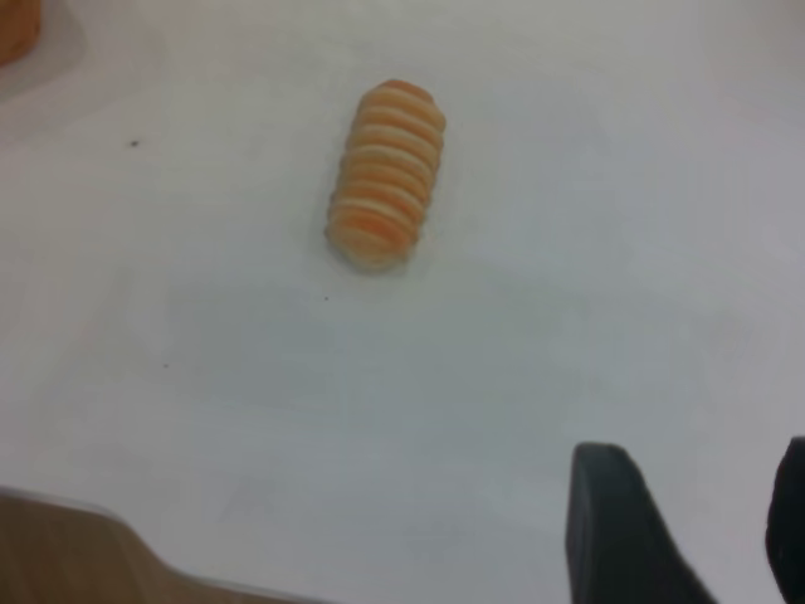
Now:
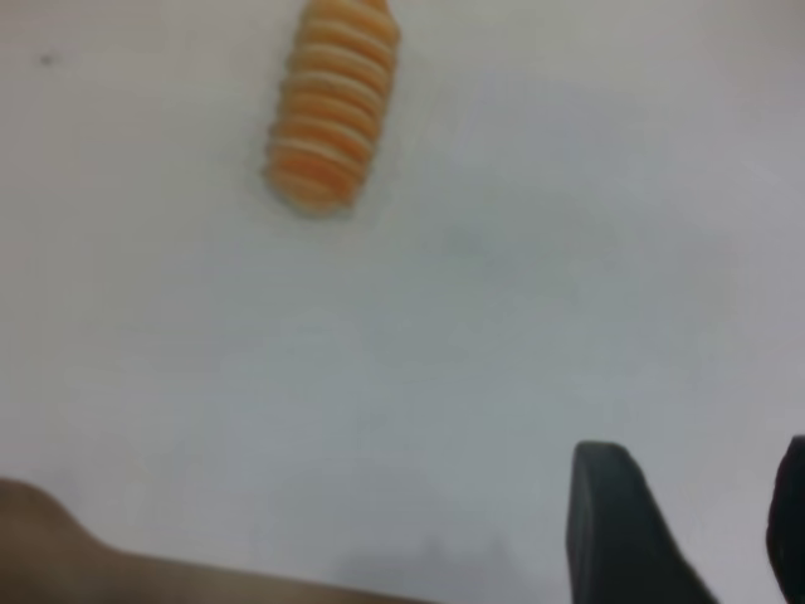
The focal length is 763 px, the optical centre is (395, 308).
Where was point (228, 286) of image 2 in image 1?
[291, 332]
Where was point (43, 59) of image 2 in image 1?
[132, 143]
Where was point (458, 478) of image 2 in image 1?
[514, 514]
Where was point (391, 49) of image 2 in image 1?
[439, 132]
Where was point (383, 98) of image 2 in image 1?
[432, 171]
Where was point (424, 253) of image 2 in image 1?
[472, 306]
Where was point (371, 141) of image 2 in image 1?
[423, 205]
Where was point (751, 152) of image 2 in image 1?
[771, 224]
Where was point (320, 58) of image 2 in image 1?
[377, 135]
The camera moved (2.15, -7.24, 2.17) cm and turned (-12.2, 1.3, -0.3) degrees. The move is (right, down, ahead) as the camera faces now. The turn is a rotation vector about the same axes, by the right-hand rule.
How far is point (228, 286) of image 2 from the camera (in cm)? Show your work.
Same point in image 1: (291, 332)
Lens distortion: small
With the camera's turn undone = (291, 332) rotated by (12.2, -1.3, 0.3) degrees = (272, 167)
Parallax in y = 167 - 286 = -119 px
Pixels from centre = 167 - 308 = -141 px
Depth = (focal length · move down - pixels from centre · move ahead) / parallax = (763 · (-7.24) - (-141) · 2.17) / (-119) = (-5524.12 - (-305.97)) / (-119) = -5218.15 / (-119) = 43.8 cm
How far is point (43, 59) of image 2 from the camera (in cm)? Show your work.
Same point in image 1: (132, 143)
Lens distortion: small
With the camera's turn undone = (132, 143) rotated by (12.2, -1.3, 0.3) degrees = (94, -42)
Parallax in y = -42 - 59 = -101 px
Pixels from centre = -42 - 308 = -350 px
Depth = (focal length · move down - pixels from centre · move ahead) / parallax = (763 · (-7.24) - (-350) · 2.17) / (-101) = (-5524.12 - (-759.5)) / (-101) = -4764.62 / (-101) = 47.2 cm
